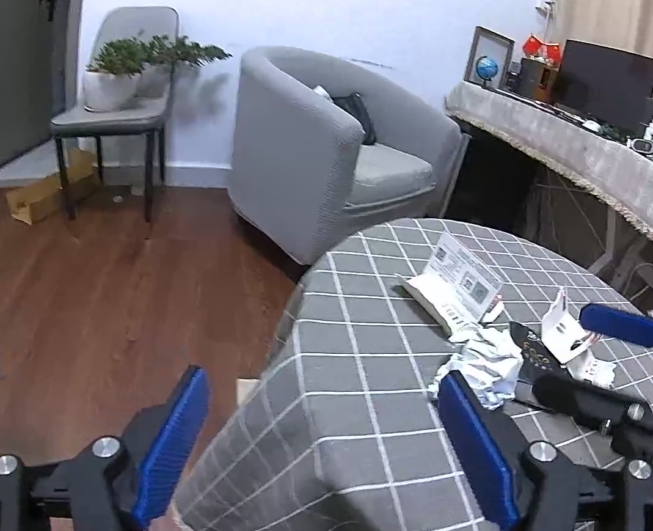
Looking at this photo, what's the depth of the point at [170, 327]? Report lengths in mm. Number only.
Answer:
907
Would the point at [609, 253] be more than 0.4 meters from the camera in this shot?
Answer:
yes
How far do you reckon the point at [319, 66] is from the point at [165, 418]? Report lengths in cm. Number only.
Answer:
150.6
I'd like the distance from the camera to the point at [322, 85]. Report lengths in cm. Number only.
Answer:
136.6
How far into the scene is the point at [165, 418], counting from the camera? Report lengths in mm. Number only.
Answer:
83
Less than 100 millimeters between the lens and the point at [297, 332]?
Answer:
no
